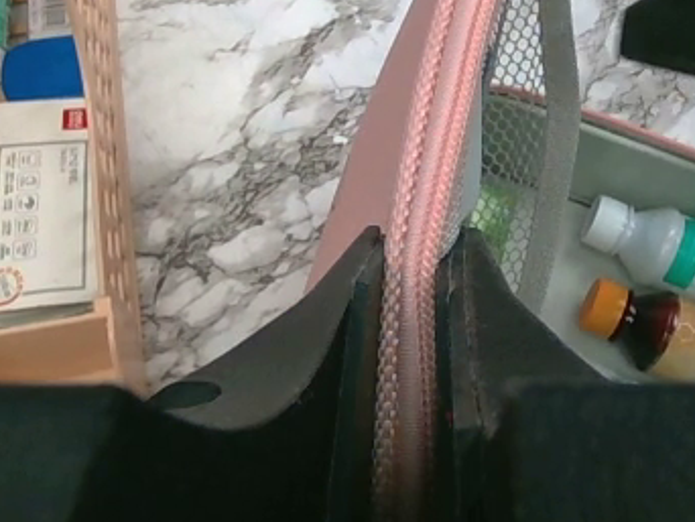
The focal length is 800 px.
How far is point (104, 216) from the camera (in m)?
0.352
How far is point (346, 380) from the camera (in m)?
0.087
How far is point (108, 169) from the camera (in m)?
0.373
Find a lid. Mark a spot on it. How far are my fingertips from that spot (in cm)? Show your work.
Where the fingertips would meet: pixel (417, 246), depth: about 14.9 cm
Lid: pixel (608, 297), depth: about 40.9 cm
Ahead = object depth - fingertip depth = 40.9 - 14.9 = 26.0 cm
Right of the fingertips: about 8.5 cm
Down from the fingertips: about 5.9 cm
Distance = sqrt(ahead^2 + right^2 + down^2) = sqrt(26.0^2 + 8.5^2 + 5.9^2) = 28.0 cm
